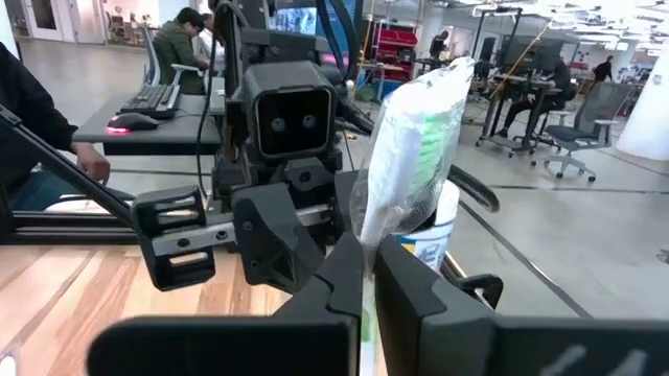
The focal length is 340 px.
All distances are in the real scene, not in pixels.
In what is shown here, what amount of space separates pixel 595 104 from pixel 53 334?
4.693 meters

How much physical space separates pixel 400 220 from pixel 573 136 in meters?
4.481

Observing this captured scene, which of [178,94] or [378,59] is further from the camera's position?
[378,59]

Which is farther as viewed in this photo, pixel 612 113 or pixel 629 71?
pixel 629 71

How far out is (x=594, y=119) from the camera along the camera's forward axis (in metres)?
3.695

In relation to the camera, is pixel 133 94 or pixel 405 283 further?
pixel 133 94

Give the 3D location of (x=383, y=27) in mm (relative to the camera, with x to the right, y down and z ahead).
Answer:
(773, -2567, 5378)

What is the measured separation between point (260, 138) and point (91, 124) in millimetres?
927

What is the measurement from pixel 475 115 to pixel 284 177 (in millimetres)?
5576

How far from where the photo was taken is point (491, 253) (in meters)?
2.274

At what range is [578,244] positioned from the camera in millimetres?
2511

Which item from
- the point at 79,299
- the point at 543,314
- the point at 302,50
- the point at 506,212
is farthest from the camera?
the point at 506,212

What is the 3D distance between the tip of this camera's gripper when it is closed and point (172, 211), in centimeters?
12.5

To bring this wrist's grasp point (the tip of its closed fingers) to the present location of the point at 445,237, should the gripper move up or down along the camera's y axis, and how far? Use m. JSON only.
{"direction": "down", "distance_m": 0.039}

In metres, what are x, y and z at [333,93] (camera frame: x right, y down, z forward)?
(0.000, -0.056, 0.200)

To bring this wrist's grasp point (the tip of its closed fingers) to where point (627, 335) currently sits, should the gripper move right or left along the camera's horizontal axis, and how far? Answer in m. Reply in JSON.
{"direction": "right", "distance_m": 0.019}

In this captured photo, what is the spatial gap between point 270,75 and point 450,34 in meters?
5.641

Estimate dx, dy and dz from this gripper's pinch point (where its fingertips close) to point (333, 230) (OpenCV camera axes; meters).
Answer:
(-0.011, 0.007, 0.104)

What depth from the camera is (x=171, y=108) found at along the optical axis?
1046 millimetres

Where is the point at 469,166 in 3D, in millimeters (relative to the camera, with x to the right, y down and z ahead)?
(1540, -254, 3855)

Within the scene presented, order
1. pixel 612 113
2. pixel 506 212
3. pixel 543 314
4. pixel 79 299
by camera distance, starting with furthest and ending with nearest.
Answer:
pixel 612 113, pixel 506 212, pixel 543 314, pixel 79 299

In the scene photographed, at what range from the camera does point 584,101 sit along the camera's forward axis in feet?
12.200

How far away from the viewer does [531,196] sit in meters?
3.253

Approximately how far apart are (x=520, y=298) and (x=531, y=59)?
341.2 centimetres

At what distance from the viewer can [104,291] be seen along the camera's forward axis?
0.467m

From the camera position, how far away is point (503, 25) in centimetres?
470.1

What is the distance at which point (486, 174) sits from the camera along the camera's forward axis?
3664mm
